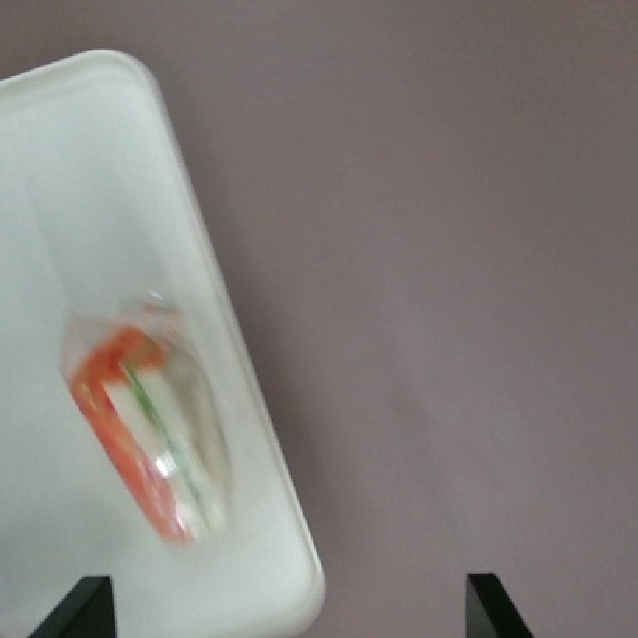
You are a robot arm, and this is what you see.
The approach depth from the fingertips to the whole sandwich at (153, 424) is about 6 inches.
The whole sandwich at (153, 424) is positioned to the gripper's left.
